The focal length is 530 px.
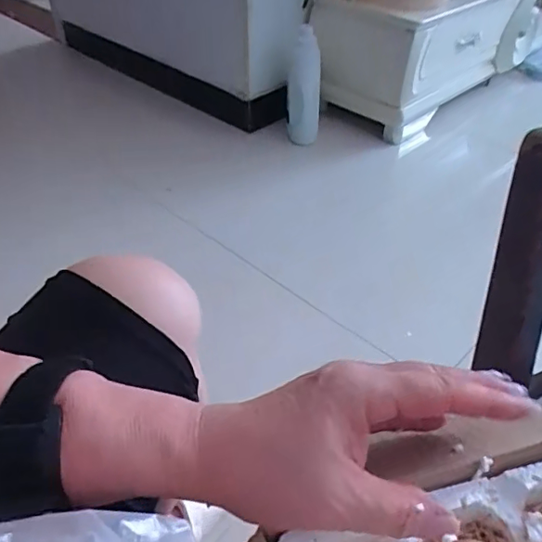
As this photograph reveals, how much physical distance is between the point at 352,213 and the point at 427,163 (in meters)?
0.26

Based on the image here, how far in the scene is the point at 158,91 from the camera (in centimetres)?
141.5

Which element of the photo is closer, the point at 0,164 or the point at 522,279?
the point at 522,279

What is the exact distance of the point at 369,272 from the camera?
1678 millimetres

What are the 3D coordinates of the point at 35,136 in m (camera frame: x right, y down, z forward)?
(-0.733, -0.418, 1.656)

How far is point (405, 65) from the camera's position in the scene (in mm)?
1272

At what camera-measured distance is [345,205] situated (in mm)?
1453

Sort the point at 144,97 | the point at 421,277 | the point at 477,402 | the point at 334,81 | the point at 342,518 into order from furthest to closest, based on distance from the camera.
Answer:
the point at 421,277 → the point at 144,97 → the point at 334,81 → the point at 477,402 → the point at 342,518

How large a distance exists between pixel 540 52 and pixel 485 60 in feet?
0.80

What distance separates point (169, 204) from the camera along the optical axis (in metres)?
1.36

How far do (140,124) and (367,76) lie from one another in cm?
59.1

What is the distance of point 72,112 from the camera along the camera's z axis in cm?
154.6

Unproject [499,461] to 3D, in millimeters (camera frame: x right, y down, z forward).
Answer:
(117, 98, 272)

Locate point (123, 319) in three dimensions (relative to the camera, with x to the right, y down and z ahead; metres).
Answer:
(-0.088, 0.029, 0.318)

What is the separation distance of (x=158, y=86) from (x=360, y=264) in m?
0.78

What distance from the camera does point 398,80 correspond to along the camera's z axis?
4.300 ft

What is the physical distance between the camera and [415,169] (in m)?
1.47

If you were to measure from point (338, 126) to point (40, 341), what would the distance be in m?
1.11

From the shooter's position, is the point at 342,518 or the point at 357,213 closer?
the point at 342,518

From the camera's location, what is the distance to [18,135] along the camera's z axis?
5.438 ft

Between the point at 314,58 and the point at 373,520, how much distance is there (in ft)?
3.79

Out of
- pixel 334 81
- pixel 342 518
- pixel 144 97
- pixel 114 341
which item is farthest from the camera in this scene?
pixel 144 97
